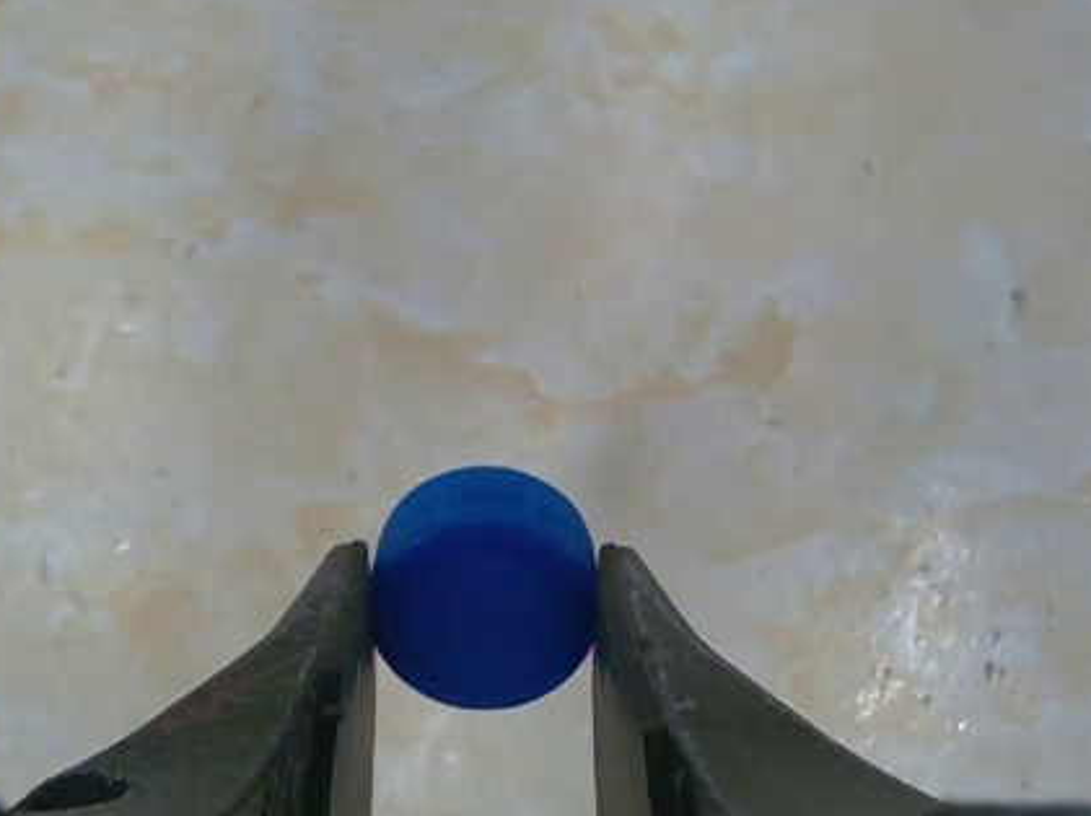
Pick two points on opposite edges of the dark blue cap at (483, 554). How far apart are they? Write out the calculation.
Real size ≈ 3.0 cm
Opposite edges: (483, 467), (483, 708)
Size in pixels = 708 − 467 = 241 px
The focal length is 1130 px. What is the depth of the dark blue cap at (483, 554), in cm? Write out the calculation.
Distance from the camera = focal length × real size ÷ size in pixels = 1130 × 3.0 ÷ 241 = 14.1 cm
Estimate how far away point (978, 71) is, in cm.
24.9
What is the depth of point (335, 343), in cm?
26.9
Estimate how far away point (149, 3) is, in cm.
27.4
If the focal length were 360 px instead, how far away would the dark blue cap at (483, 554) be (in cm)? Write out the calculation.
Distance from the camera = focal length × real size ÷ size in pixels = 360 × 3.0 ÷ 241 = 4.5 cm
